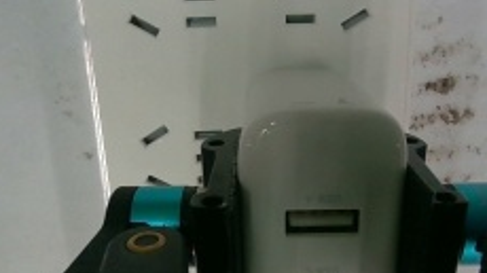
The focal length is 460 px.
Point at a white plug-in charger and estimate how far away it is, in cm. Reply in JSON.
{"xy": [322, 142], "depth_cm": 8.5}
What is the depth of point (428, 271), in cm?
8.4
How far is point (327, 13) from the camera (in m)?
0.118
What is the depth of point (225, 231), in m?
0.081
